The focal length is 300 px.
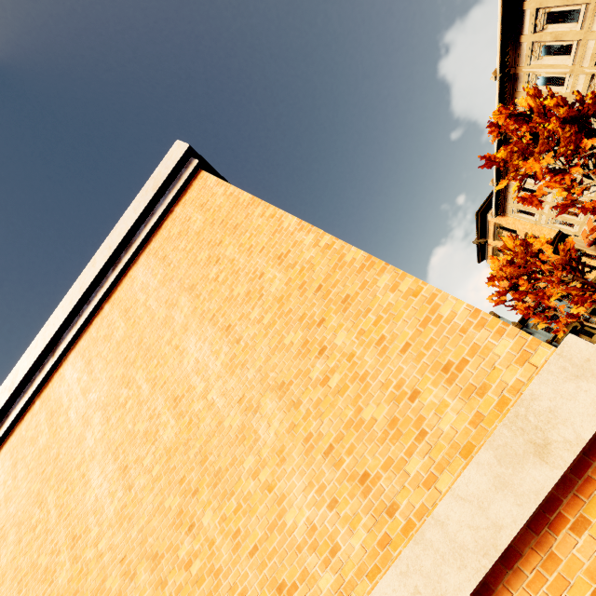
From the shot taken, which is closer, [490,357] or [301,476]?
[490,357]

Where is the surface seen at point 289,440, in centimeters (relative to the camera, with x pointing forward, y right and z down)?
(292, -9, 139)

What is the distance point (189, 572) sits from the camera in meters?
2.96

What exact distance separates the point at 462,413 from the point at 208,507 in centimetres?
269

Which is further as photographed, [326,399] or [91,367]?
[91,367]

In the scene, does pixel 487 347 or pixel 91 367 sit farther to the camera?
pixel 91 367

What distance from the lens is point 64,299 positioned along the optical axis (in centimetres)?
620

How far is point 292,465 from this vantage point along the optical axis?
2.82m

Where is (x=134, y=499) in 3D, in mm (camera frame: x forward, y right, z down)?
(3660, -2007, 2476)

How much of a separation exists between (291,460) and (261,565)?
89 cm

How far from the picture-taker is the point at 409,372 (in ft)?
8.48

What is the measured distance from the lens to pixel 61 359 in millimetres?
5867

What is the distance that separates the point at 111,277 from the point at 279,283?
13.3ft

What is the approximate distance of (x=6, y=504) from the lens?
508 centimetres

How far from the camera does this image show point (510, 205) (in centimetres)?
2786

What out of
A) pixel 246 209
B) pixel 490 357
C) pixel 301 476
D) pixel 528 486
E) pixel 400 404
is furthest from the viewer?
pixel 246 209

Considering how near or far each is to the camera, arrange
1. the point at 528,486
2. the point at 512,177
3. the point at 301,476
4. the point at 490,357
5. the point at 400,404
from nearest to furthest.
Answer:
1. the point at 528,486
2. the point at 490,357
3. the point at 400,404
4. the point at 301,476
5. the point at 512,177

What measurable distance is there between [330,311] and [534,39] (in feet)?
73.4

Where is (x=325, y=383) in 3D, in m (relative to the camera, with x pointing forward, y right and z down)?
(2.94, 0.27, 0.84)

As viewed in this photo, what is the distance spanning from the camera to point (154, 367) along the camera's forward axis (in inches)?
172

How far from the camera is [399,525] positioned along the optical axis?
2.24m

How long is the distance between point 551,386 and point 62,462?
634 centimetres

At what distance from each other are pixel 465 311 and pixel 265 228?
8.95 feet
